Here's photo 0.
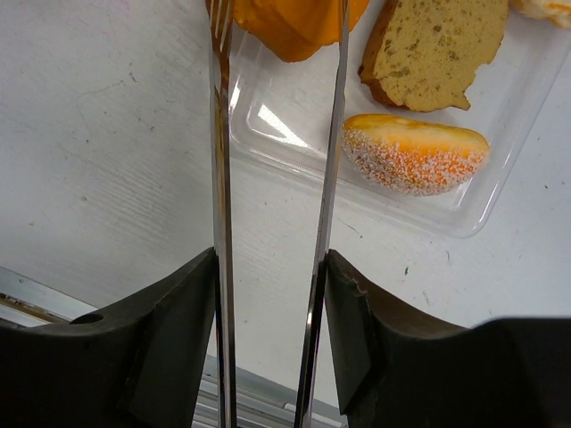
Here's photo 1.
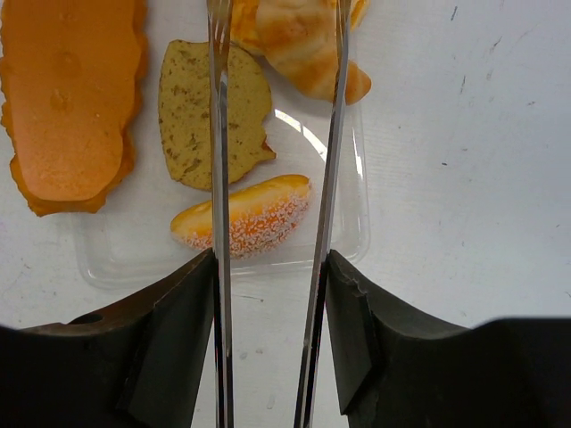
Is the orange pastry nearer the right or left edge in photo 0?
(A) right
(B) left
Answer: A
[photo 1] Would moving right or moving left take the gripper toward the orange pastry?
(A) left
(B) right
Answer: A
